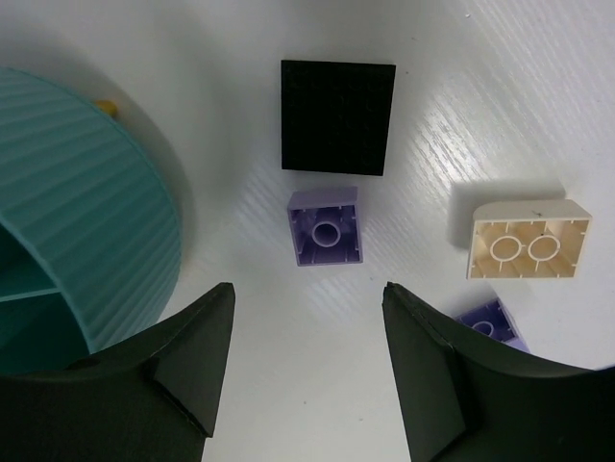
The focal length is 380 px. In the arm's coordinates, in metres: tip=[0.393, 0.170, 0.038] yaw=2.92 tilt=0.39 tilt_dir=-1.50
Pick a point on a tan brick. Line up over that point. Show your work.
Tan brick: pixel (528, 239)
Going straight down, the gripper lands at: (316, 248)
Gap right in the picture ~ 0.094 m
Gap up in the picture ~ 0.010 m
Picture right, in the arm's axes = (cos(yaw), sin(yaw)) = (cos(2.92), sin(2.92)) = (-0.976, 0.220)
Picture up, in the arm's axes = (-sin(yaw), cos(yaw)) = (-0.220, -0.976)
Move = gap right * picture right + gap up * picture up = 0.094 * (-0.976, 0.220) + 0.010 * (-0.220, -0.976) = (-0.094, 0.011) m
New position = tip + move = (0.393, 0.170) + (-0.094, 0.011) = (0.299, 0.181) m
Distance to move = sqrt((-0.094)**2 + 0.011**2) = 0.095 m
Already lined up (within 0.02 m)? 0.095 >= 0.02, so no
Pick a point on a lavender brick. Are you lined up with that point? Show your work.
Lavender brick: pixel (327, 226)
Going straight down, the gripper lands at: (316, 248)
Gap right in the picture ~ 0.005 m
Gap up in the picture ~ 0.009 m
Picture right, in the arm's axes = (cos(yaw), sin(yaw)) = (cos(2.92), sin(2.92)) = (-0.976, 0.220)
Picture up, in the arm's axes = (-sin(yaw), cos(yaw)) = (-0.220, -0.976)
Move = gap right * picture right + gap up * picture up = 0.005 * (-0.976, 0.220) + 0.009 * (-0.220, -0.976) = (-0.007, -0.008) m
New position = tip + move = (0.393, 0.170) + (-0.007, -0.008) = (0.386, 0.162) m
Distance to move = sqrt((-0.007)**2 + (-0.008)**2) = 0.011 m
Lined up (within 0.02 m)? 0.011 < 0.02, so yes
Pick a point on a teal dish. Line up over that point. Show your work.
Teal dish: pixel (86, 212)
Going straight down, the gripper lands at: (316, 248)
Gap right in the picture ~ -0.070 m
Gap up in the picture ~ 0.038 m
Picture right, in the arm's axes = (cos(yaw), sin(yaw)) = (cos(2.92), sin(2.92)) = (-0.976, 0.220)
Picture up, in the arm's axes = (-sin(yaw), cos(yaw)) = (-0.220, -0.976)
Move = gap right * picture right + gap up * picture up = -0.070 * (-0.976, 0.220) + 0.038 * (-0.220, -0.976) = (0.060, -0.052) m
New position = tip + move = (0.393, 0.170) + (0.060, -0.052) = (0.453, 0.118) m
Distance to move = sqrt(0.060**2 + (-0.052)**2) = 0.079 m
Already lined up (within 0.02 m)? 0.079 >= 0.02, so no
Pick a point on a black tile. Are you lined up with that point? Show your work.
Black tile: pixel (338, 116)
Going straight down, the gripper lands at: (316, 248)
Gap right in the picture ~ 0.009 m
Gap up in the picture ~ 0.057 m
Picture right, in the arm's axes = (cos(yaw), sin(yaw)) = (cos(2.92), sin(2.92)) = (-0.976, 0.220)
Picture up, in the arm's axes = (-sin(yaw), cos(yaw)) = (-0.220, -0.976)
Move = gap right * picture right + gap up * picture up = 0.009 * (-0.976, 0.220) + 0.057 * (-0.220, -0.976) = (-0.021, -0.054) m
New position = tip + move = (0.393, 0.170) + (-0.021, -0.054) = (0.372, 0.116) m
Distance to move = sqrt((-0.021)**2 + (-0.054)**2) = 0.058 m
Lined up (within 0.02 m)? 0.058 >= 0.02, so no
